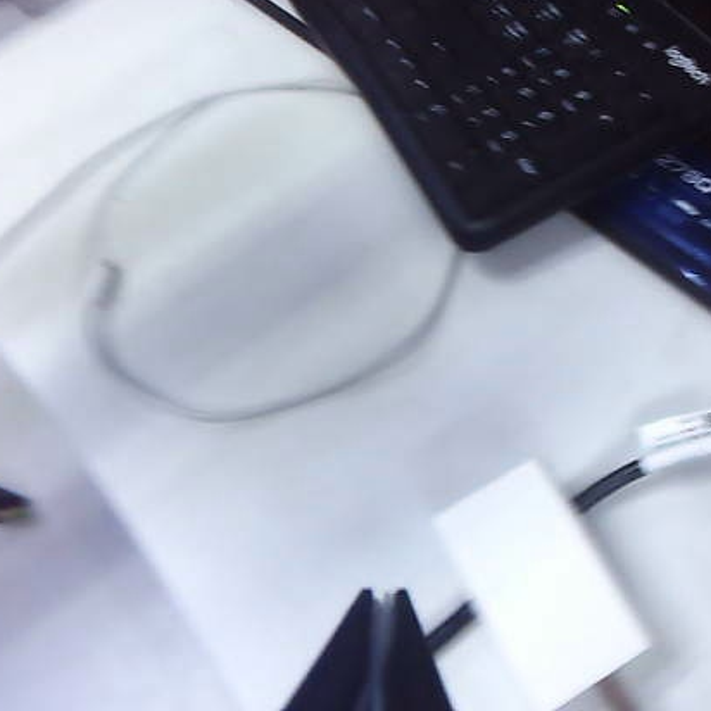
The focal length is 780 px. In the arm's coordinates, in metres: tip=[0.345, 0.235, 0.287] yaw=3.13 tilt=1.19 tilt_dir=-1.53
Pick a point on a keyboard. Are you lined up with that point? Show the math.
Keyboard: pixel (523, 73)
Spot straight below the gripper: below the image
Error right in the image ≈ 0.017 m
Error up in the image ≈ 0.286 m
Image right, in the arm's axes = (cos(yaw), sin(yaw)) = (cos(3.13), sin(3.13)) = (-1.000, 0.012)
Image up, in the arm's axes = (-sin(yaw), cos(yaw)) = (-0.012, -1.000)
Move = error right × image right + error up × image up = 0.017 × (-1.000, 0.012) + 0.286 × (-0.012, -1.000) = (-0.020, -0.286) m
Target = tip + move = (0.345, 0.235) + (-0.020, -0.286) = (0.325, -0.051) m
Distance to move = √((-0.020)² + (-0.286)²) = 0.287 m
Lined up (within 0.02 m)? 0.287 ≥ 0.02, so no
